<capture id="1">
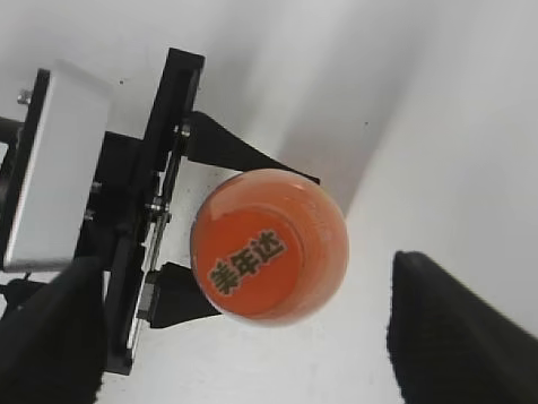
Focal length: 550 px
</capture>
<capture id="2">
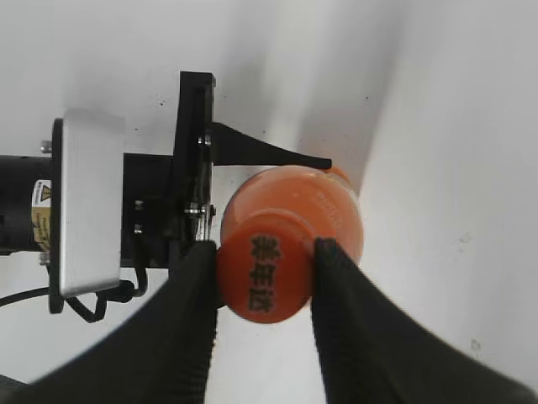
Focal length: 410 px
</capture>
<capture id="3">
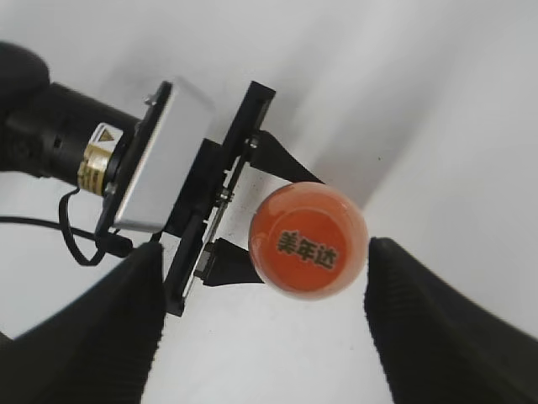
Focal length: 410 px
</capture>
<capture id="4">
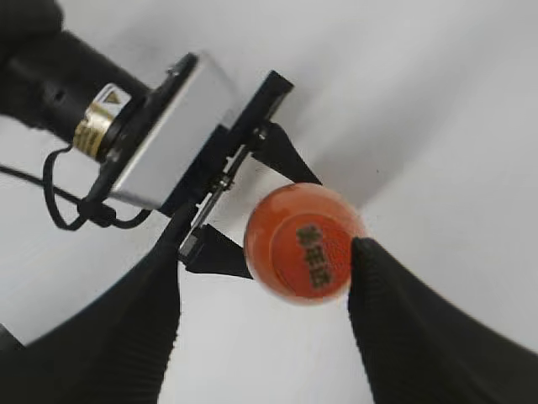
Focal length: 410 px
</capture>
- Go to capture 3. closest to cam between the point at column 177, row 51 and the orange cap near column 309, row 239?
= orange cap near column 309, row 239
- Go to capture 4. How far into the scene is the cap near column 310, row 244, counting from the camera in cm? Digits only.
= 14.5
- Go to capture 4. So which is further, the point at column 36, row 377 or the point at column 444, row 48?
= point at column 444, row 48
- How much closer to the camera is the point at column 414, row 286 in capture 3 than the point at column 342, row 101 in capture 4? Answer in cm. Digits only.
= 29.6
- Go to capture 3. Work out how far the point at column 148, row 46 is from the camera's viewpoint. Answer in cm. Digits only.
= 41.9
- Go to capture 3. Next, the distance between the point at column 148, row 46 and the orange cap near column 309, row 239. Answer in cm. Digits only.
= 34.0
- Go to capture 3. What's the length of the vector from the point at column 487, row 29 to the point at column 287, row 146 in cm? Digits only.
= 21.2
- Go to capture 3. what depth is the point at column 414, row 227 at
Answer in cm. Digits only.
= 37.8
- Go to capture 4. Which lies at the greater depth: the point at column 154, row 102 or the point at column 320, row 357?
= point at column 320, row 357
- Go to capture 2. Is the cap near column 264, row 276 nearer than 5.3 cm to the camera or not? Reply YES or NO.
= NO
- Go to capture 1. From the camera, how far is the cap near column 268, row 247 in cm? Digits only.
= 15.4
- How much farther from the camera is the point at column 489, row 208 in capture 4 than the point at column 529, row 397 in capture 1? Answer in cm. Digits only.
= 30.1
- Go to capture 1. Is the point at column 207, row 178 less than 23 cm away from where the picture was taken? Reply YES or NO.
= NO
